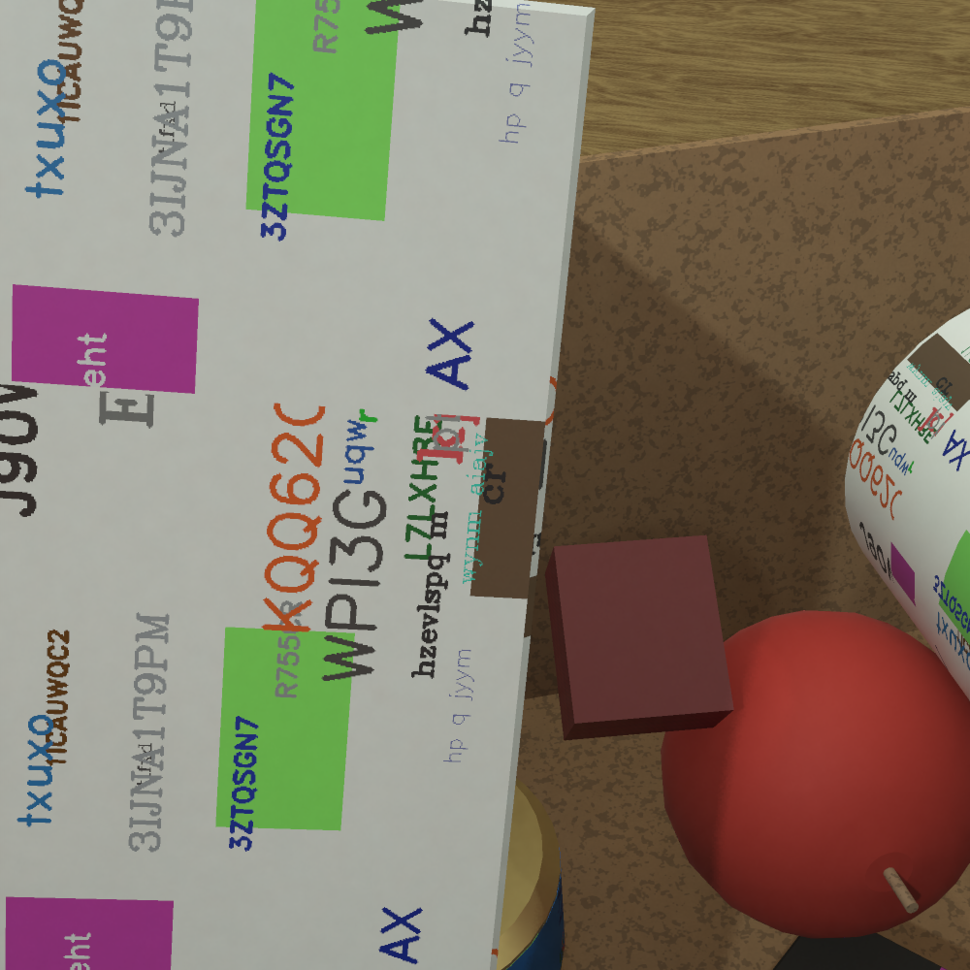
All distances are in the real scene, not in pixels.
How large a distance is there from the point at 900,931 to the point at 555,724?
0.116 m

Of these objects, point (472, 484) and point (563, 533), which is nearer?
point (472, 484)

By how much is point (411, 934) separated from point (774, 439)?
278 mm

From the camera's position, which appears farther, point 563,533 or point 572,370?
point 563,533

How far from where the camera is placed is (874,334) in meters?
0.382

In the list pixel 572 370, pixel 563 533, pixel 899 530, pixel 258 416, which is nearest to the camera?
pixel 258 416

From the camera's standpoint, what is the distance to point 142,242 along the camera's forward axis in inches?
4.65

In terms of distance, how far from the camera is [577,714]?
0.881ft

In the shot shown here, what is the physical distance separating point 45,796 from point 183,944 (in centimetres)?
2.0

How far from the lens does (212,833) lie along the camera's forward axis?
13.2 centimetres

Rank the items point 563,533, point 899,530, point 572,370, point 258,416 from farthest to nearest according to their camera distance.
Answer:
point 563,533 → point 572,370 → point 899,530 → point 258,416

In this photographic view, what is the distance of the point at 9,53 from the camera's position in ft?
0.372

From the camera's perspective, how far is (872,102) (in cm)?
278.0

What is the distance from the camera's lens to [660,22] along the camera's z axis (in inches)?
114.90

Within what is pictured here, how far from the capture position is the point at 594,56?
303.2 cm

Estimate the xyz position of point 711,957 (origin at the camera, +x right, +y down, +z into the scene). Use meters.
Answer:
(0.056, 0.116, 0.341)

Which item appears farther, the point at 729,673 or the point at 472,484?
the point at 729,673

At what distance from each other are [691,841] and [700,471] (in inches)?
5.08

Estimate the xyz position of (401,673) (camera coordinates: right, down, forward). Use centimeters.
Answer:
(-0.8, 1.8, 13.0)

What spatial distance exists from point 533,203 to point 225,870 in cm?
6.9

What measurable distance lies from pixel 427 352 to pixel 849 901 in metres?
0.201

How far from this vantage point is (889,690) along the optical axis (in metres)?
0.280

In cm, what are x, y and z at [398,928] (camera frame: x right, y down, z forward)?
(-0.9, 4.3, 13.7)
